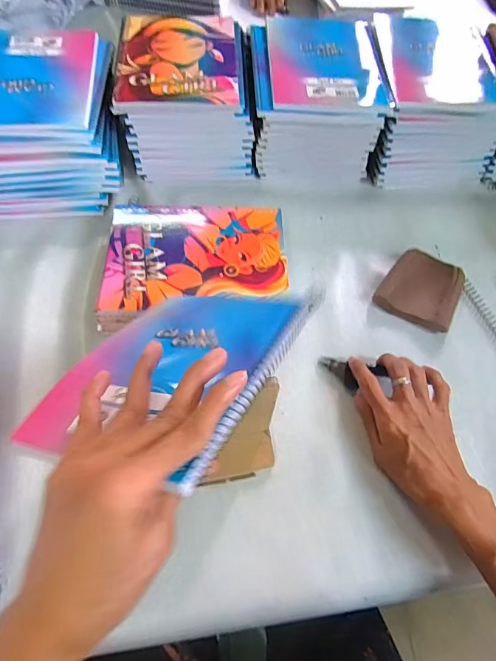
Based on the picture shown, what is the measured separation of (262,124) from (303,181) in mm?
108

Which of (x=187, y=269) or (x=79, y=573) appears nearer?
(x=79, y=573)

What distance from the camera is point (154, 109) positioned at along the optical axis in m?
0.51

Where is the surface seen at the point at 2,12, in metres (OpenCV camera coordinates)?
(-0.415, -0.539, 0.710)

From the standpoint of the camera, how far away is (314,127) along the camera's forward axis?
533 mm

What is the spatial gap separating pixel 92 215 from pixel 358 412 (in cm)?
40.9

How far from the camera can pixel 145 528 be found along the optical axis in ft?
0.65

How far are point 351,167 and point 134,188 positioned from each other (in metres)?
0.30

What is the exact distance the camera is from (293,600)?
0.35m

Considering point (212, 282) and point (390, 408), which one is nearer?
point (390, 408)

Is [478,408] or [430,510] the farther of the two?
[478,408]

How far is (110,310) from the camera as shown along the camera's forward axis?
427 mm

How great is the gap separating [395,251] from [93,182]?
39.3cm

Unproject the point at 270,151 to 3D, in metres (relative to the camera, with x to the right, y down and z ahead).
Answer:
(0.030, -0.241, 0.565)

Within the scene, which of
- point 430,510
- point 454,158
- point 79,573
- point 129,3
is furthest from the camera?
point 129,3

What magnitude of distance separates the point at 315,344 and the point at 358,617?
0.35 m

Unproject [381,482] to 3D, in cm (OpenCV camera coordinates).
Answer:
(12.5, 14.3, 39.5)

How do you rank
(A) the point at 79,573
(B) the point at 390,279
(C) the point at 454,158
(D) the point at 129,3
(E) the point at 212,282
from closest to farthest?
(A) the point at 79,573 < (E) the point at 212,282 < (B) the point at 390,279 < (C) the point at 454,158 < (D) the point at 129,3

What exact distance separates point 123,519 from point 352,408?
29.6 centimetres

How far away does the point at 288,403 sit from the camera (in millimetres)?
437

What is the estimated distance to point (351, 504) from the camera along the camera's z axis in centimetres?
38.7

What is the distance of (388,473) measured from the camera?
0.39m

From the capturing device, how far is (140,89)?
1.648 ft
